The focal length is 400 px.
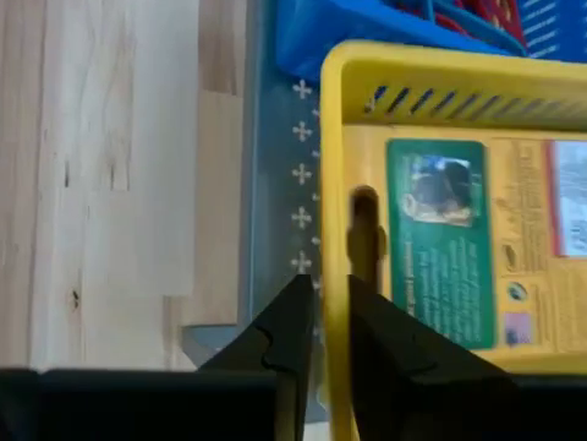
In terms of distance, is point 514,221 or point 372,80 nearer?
point 372,80

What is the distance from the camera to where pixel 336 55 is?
0.100 metres

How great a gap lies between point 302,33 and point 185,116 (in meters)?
0.186

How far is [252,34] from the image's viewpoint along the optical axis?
0.150 metres

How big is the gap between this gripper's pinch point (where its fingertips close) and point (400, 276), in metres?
0.030

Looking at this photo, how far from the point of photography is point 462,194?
13.5cm

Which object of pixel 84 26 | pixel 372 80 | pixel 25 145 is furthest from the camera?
pixel 84 26

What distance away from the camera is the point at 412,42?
120 mm

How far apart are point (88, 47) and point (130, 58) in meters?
0.027

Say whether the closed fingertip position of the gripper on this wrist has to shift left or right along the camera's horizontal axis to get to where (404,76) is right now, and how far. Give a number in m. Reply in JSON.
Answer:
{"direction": "right", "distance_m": 0.022}

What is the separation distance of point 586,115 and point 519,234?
46mm

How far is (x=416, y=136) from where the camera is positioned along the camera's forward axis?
0.134 metres

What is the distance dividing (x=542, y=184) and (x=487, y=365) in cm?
10.7

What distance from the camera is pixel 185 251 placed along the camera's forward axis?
277 millimetres

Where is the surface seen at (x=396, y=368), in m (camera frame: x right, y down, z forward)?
(0.016, 0.023, 0.062)

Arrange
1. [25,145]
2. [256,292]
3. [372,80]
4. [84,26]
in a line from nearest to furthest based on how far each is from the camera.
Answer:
[372,80] → [256,292] → [25,145] → [84,26]

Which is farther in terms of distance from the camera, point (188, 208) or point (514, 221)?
point (188, 208)

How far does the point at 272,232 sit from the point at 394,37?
7.2 centimetres

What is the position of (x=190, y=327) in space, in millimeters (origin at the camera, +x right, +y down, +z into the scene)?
(-72, 74, 272)

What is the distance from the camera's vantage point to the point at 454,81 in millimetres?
112

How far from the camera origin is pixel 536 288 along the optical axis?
0.139 m

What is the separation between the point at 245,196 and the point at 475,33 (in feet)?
0.374

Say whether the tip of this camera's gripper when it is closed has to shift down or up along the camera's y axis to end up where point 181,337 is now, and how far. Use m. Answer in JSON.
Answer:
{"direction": "down", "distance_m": 0.061}

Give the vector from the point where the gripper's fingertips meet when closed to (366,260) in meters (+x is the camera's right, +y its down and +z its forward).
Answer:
(0.014, -0.007, 0.014)

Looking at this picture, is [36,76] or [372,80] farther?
[36,76]

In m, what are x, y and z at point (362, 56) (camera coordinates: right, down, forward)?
(0.017, -0.041, 0.100)

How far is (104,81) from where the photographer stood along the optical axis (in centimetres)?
26.7
